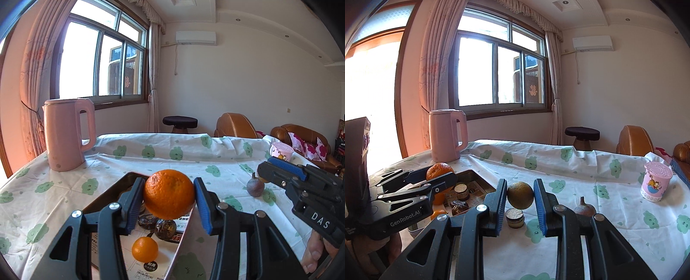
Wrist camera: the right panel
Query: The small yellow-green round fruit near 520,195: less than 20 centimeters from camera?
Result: Yes.
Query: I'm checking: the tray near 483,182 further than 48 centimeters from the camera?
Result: No.
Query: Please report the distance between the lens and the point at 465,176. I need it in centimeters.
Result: 33.8
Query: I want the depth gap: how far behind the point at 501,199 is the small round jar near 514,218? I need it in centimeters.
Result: 11.7
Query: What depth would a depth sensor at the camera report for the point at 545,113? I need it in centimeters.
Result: 223.9
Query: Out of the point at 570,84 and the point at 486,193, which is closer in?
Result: point at 486,193
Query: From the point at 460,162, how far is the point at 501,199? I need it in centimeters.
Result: 46.4
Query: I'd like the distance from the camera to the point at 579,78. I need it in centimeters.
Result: 208.2
